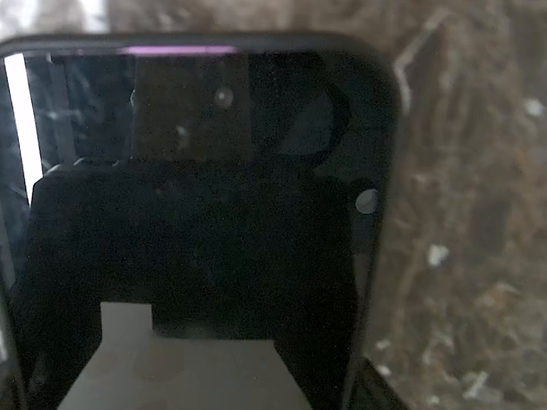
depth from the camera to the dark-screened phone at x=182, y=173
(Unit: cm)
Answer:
8 centimeters
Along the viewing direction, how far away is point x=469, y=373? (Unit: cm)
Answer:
12 centimeters
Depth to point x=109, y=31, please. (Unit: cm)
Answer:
6 centimeters
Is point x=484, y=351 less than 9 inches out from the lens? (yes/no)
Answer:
yes
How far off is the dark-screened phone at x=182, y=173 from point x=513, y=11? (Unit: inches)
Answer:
3 inches
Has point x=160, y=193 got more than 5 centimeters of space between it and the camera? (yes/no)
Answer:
yes
